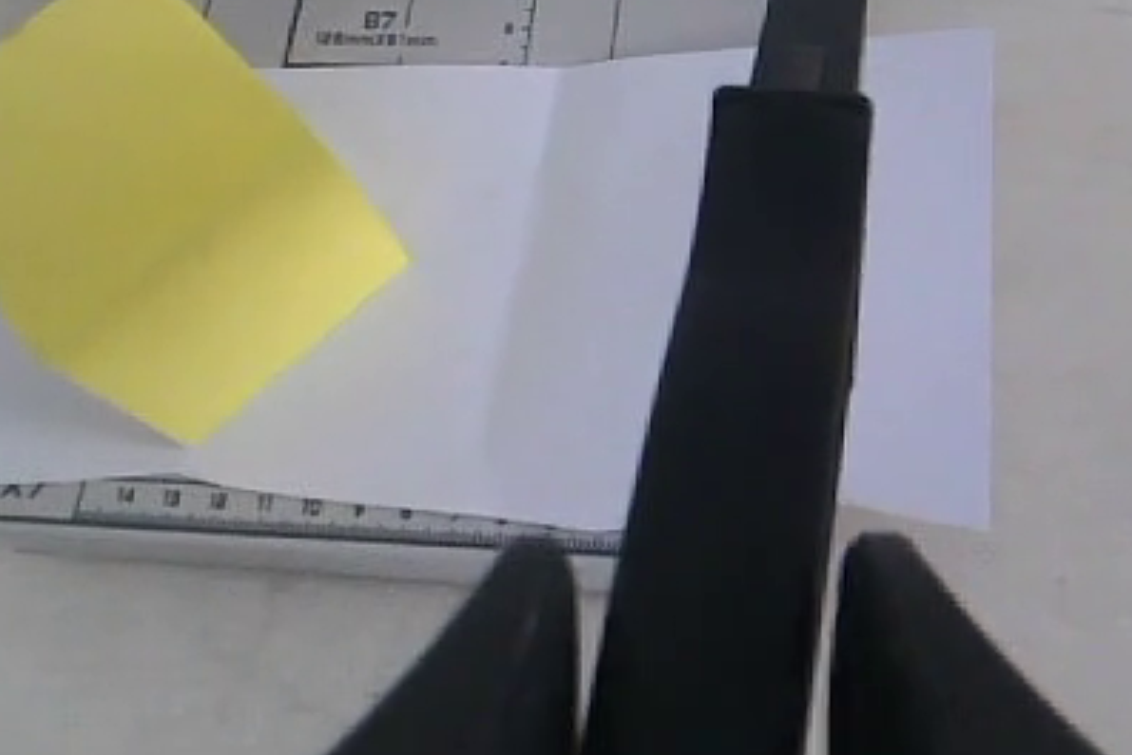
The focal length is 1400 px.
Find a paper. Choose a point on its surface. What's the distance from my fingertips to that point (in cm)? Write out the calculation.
Where the fingertips would meet: at (707, 641), depth ≈ 12.1 cm
Paper: at (141, 203), depth ≈ 25.1 cm
Ahead = object depth − fingertip depth = 25.1 − 12.1 = 13.0 cm
Right of the fingertips ≈ -10.0 cm
Down from the fingertips ≈ -4.1 cm
Straight-line distance = √(ahead² + right² + down²) = √(13.0² + (-10.0)² + (-4.1)²) = 16.9 cm
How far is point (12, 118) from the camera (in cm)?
26.1
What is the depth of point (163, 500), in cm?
29.3
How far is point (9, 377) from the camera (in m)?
0.308
